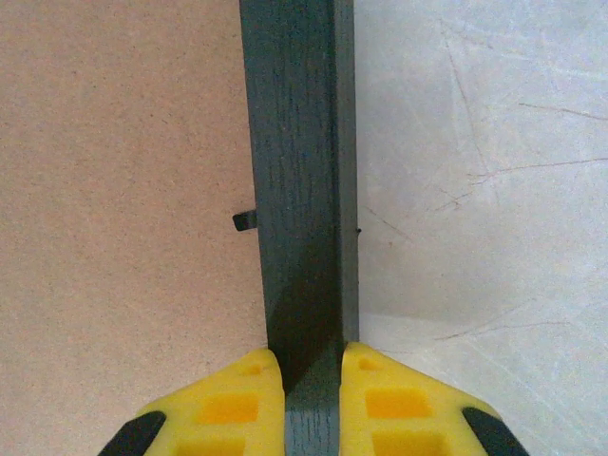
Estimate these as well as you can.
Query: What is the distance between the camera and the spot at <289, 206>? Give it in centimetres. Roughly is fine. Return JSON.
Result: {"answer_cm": 8}
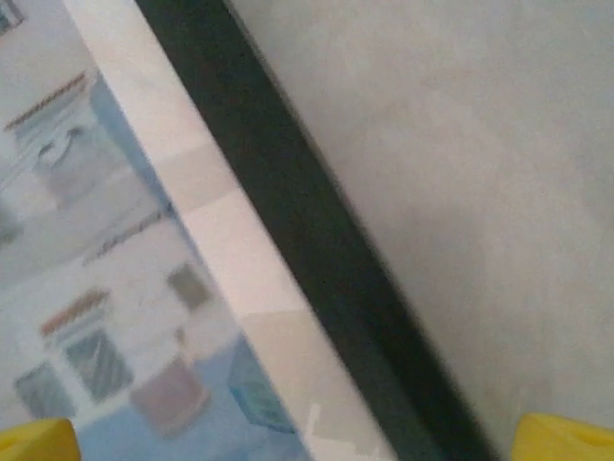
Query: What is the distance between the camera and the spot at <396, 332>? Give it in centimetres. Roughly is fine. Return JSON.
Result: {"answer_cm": 14}
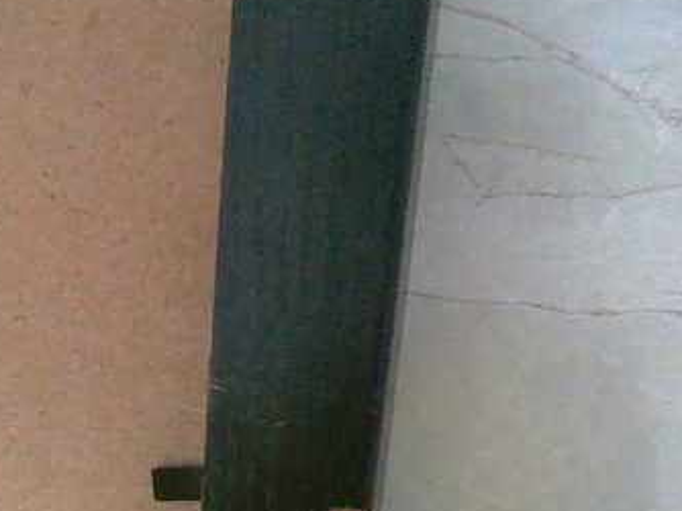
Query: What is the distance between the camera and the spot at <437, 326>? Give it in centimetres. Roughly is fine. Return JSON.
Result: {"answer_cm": 10}
